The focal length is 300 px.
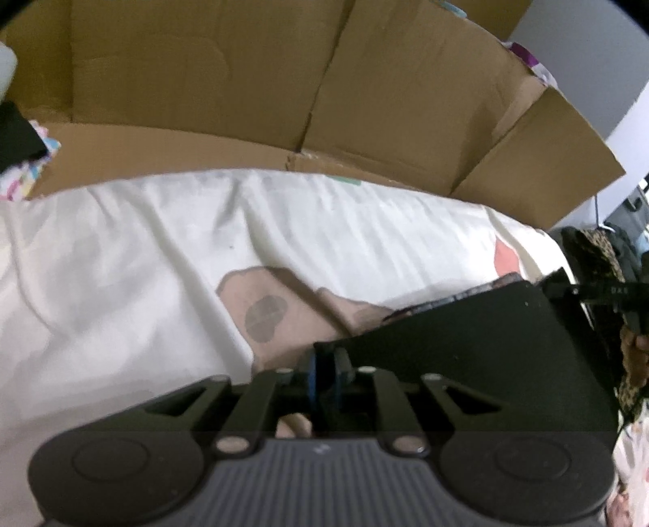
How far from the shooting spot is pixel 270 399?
80 millimetres

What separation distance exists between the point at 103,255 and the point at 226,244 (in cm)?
8.2

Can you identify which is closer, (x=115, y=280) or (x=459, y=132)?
(x=115, y=280)

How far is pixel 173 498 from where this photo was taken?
0.04 meters

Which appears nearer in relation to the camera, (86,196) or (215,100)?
(86,196)

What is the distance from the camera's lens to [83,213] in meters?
0.15

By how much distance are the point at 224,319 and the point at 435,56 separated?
0.29 metres

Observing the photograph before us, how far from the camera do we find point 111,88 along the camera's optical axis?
171 mm

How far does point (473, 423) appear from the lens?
2.51 inches

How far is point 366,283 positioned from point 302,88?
19.4 centimetres

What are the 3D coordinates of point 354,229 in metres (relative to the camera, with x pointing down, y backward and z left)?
(-0.044, -0.235, -0.022)

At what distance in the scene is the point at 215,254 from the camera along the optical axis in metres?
0.18

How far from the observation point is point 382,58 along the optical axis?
21.9cm

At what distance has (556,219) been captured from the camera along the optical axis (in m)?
0.39

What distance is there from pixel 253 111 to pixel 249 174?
8.2cm

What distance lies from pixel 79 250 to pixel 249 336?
4.91 inches

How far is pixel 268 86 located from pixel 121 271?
8.08 inches

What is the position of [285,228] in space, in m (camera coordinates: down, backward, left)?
(-0.040, -0.208, 0.028)

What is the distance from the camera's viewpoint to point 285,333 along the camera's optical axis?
0.17 metres

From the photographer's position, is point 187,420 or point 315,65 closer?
point 187,420

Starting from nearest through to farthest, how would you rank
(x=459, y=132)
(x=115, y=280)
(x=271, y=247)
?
(x=115, y=280), (x=271, y=247), (x=459, y=132)

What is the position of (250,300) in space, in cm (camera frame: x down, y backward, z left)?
(0.9, -17.3, 4.4)

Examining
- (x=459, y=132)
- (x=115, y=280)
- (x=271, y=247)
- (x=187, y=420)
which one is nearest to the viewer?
(x=187, y=420)
